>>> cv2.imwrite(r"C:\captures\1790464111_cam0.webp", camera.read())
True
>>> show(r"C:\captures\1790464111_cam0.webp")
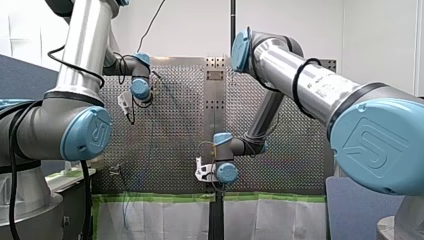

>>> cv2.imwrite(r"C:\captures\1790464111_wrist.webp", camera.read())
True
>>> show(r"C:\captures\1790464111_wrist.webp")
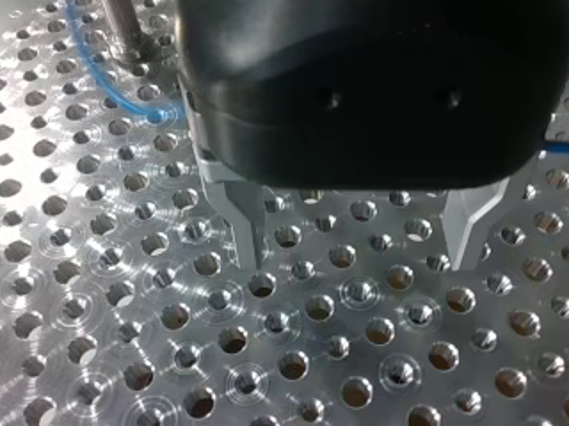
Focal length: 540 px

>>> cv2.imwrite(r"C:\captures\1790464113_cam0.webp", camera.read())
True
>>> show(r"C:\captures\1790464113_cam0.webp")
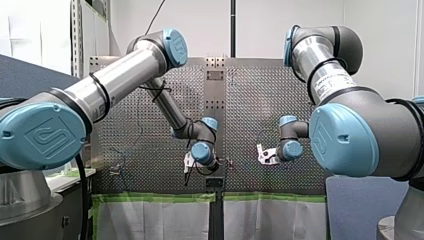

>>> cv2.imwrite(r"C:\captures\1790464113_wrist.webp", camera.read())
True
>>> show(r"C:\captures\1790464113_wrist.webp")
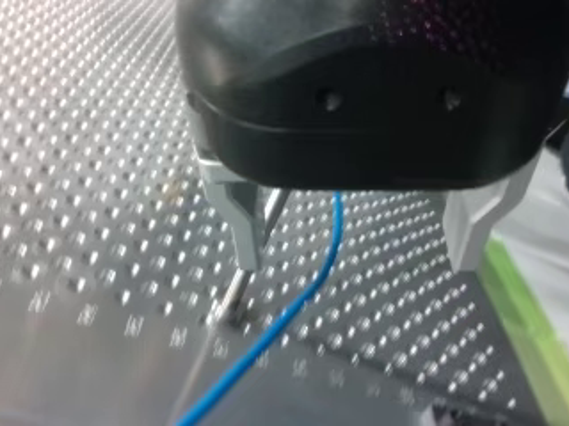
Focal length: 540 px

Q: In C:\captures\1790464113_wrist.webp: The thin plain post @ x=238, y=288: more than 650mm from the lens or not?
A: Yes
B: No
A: B
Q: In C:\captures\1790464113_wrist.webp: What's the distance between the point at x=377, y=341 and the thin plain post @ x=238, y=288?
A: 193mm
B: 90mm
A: B
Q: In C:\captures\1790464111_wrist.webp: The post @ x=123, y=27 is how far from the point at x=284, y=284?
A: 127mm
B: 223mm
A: A
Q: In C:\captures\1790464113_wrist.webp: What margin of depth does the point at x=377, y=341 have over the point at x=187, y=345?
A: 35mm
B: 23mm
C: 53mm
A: C
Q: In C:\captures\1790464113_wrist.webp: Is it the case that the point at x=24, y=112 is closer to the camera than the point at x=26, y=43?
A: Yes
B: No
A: A
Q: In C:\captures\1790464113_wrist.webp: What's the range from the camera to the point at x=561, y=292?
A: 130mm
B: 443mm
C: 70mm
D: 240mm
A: B
